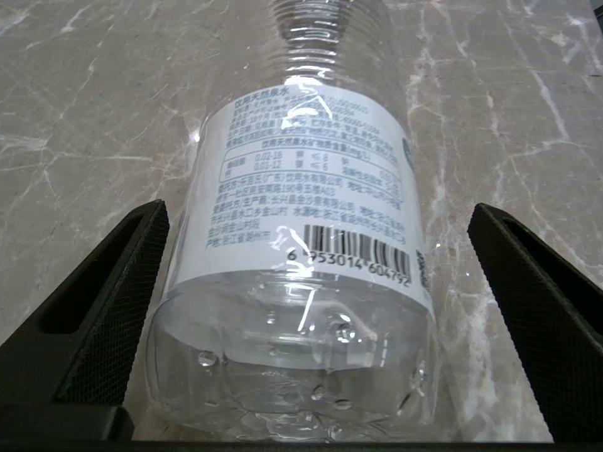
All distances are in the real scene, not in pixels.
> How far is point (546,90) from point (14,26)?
29.8 centimetres
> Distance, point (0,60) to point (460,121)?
23.9 centimetres
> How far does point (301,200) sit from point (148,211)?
4.7 centimetres
